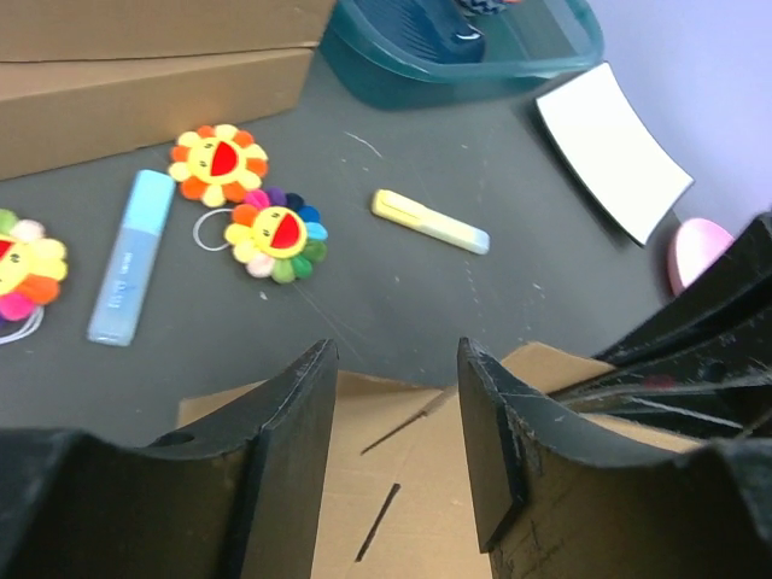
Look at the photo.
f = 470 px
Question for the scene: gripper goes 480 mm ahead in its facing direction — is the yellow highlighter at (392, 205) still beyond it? No.
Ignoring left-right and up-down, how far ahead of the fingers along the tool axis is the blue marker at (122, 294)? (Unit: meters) 0.10 m.
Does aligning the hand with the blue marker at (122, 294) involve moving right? No.
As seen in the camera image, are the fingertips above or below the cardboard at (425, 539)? Above.
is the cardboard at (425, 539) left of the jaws No.
